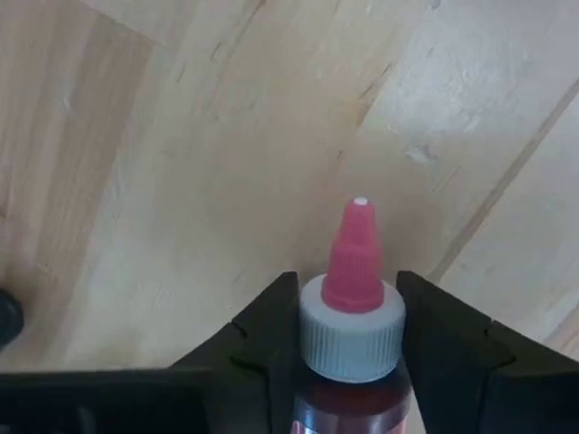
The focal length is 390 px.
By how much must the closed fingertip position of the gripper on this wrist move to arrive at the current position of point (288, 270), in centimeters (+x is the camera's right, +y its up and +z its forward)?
(-1.6, 0.4, 0.5)

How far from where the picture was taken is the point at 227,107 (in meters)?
0.097

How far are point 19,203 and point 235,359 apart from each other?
83 mm

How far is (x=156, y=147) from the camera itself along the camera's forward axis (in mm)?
101

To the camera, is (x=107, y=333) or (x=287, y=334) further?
(x=107, y=333)

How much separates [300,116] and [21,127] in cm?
7.0

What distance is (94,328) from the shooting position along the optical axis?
12.3 centimetres

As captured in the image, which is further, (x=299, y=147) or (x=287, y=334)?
(x=299, y=147)

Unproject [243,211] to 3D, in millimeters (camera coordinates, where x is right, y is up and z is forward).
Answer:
(-12, 1, 107)

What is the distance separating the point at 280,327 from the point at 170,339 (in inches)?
2.52

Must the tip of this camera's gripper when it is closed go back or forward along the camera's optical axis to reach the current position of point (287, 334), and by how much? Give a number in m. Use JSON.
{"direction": "back", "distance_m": 0.031}

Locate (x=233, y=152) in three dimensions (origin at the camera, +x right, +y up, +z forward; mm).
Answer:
(-14, 16, 101)

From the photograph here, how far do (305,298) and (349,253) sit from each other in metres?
0.015

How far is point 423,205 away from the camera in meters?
0.105

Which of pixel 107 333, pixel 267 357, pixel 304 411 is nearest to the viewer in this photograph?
pixel 267 357

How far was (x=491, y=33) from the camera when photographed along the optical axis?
0.291ft

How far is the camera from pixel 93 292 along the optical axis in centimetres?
11.8

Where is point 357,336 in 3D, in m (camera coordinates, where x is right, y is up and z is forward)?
(0.015, -0.026, 0.085)

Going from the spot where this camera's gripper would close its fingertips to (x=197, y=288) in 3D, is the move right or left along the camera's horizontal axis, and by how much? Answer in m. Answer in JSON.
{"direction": "left", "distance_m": 0.043}

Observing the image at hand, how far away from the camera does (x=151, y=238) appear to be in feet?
0.363

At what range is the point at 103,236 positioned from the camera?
11.1 centimetres

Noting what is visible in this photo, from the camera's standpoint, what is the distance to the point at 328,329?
0.281 feet

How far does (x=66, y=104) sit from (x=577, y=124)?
5.04 inches

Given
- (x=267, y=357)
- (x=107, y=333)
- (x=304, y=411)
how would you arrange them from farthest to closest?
(x=107, y=333) → (x=304, y=411) → (x=267, y=357)

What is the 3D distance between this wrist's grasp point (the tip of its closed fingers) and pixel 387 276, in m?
0.014

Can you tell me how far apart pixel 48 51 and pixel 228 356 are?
8.3cm

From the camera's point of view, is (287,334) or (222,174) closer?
(287,334)
